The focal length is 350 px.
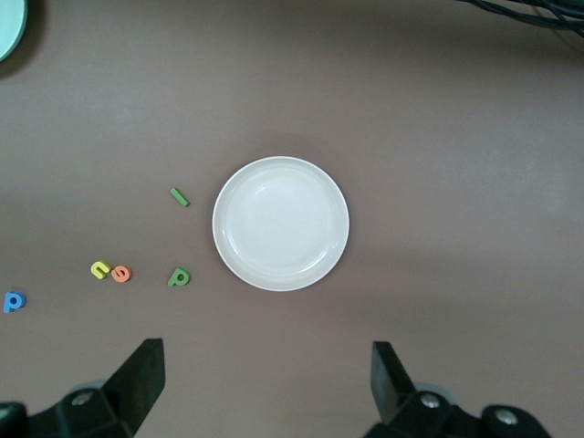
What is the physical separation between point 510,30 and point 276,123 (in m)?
0.363

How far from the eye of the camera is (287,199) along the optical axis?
529 millimetres

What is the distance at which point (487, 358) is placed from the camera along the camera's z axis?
0.570 meters

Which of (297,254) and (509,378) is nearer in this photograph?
(297,254)

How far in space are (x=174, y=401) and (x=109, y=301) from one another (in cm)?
19.7

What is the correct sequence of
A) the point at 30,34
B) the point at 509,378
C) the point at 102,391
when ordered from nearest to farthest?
the point at 102,391
the point at 30,34
the point at 509,378

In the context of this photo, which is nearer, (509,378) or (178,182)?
(178,182)

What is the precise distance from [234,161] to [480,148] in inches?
14.48

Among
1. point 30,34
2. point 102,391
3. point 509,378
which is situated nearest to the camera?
point 102,391

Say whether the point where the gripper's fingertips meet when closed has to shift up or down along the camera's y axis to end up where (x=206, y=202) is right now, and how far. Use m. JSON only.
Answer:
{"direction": "up", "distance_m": 0.087}

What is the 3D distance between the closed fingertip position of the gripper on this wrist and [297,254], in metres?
0.376

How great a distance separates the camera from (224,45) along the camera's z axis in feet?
1.648

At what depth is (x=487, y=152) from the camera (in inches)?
20.76

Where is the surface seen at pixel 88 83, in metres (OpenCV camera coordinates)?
(-0.297, -0.199, 0.507)

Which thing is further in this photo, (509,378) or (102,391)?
(509,378)

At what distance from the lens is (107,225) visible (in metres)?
0.535

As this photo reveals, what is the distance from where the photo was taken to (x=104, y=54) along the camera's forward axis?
0.502 m

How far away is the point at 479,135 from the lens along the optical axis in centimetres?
52.4

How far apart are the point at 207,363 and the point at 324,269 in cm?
24.6

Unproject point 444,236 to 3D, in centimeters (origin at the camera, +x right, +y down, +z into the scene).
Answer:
(23.2, 2.5, 54.3)

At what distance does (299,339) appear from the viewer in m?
0.562

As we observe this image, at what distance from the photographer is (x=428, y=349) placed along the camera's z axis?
0.566 m

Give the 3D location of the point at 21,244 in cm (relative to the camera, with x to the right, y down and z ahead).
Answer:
(-41.9, 3.6, 53.7)

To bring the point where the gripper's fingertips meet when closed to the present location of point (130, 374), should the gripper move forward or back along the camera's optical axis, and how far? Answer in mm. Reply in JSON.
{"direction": "back", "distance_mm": 46}

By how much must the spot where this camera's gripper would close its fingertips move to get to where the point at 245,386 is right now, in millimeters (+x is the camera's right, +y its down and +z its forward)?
(-69, 211, 408)

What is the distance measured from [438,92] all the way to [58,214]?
0.597 m

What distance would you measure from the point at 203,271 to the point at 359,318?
0.255 m
